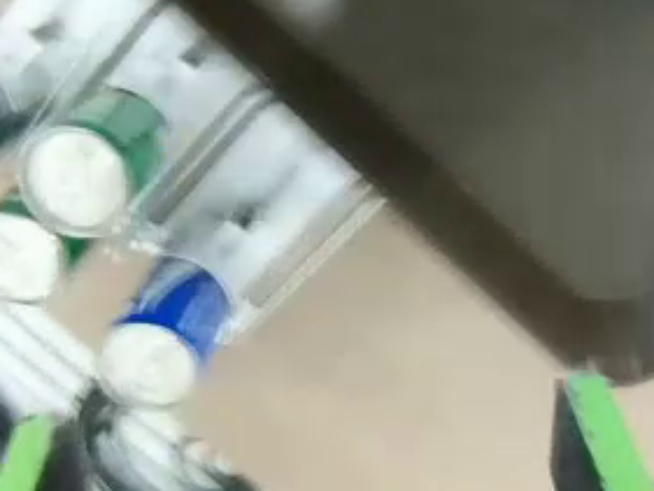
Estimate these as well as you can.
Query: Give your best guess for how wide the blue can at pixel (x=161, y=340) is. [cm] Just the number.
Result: 4
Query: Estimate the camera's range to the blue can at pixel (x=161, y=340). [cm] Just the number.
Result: 38
